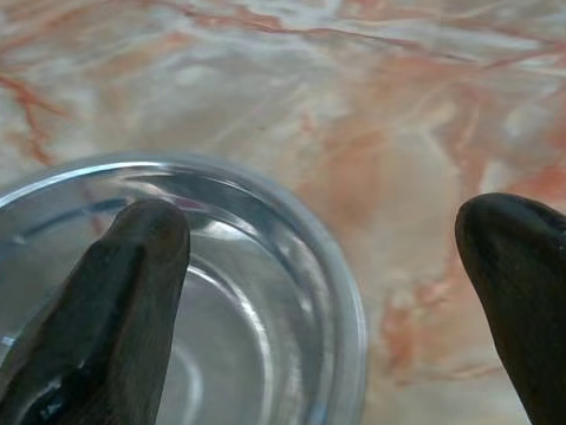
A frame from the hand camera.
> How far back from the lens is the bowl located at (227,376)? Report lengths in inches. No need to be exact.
The bowl located at (227,376) has a depth from the camera of 6 in.
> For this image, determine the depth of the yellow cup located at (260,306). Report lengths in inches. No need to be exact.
I don't see any yellow cup in this image.
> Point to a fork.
There isn't a fork in this view.
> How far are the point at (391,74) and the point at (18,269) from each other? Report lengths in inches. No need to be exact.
The point at (391,74) and the point at (18,269) are 10 in apart.
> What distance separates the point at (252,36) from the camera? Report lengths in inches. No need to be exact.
In camera coordinates, the point at (252,36) has a depth of 14 in.
